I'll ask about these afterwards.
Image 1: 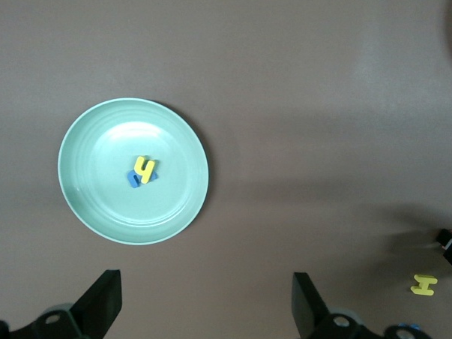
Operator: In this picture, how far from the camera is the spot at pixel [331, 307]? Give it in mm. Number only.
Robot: 456
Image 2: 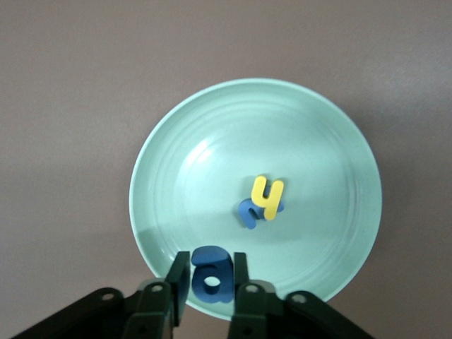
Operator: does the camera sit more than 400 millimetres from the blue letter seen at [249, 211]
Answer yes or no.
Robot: No
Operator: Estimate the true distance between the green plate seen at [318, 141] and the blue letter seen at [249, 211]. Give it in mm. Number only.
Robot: 81
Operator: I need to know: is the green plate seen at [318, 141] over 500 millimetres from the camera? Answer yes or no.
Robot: No
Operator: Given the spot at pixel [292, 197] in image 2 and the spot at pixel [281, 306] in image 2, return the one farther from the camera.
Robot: spot at pixel [292, 197] in image 2
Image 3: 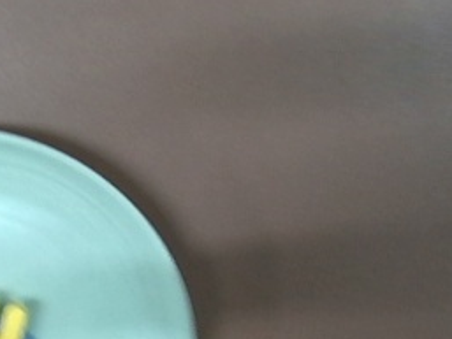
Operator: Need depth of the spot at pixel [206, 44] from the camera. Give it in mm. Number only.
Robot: 302
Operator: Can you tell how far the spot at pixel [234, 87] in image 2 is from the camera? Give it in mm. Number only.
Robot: 206
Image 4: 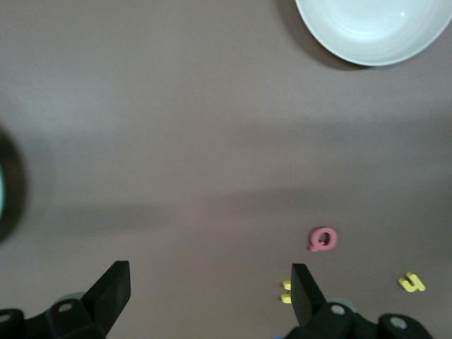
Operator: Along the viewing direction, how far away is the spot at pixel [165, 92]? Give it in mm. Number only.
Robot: 314
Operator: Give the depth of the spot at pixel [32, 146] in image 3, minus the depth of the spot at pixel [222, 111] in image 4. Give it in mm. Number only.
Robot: -52
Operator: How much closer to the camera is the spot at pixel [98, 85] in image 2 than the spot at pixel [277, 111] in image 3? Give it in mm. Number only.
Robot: 77
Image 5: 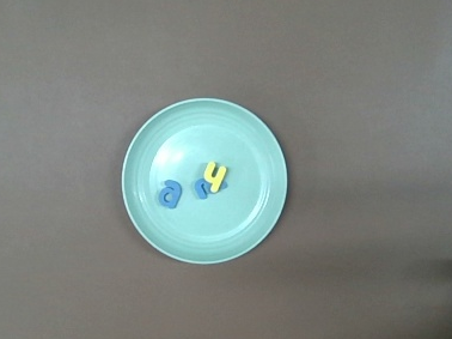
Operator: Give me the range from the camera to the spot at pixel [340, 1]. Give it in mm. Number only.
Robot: 588
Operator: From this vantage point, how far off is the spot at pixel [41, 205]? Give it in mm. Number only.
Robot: 577
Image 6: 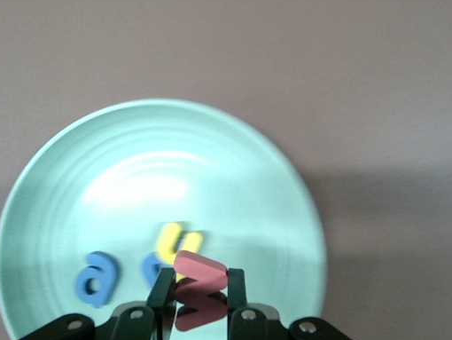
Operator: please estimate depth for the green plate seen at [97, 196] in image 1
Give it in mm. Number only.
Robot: 407
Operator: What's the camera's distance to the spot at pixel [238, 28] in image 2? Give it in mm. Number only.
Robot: 221
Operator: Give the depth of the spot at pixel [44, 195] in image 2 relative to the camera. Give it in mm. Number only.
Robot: 249
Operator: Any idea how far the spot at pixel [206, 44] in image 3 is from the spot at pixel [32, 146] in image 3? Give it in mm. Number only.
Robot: 86
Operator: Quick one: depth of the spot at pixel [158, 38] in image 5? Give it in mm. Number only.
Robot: 579
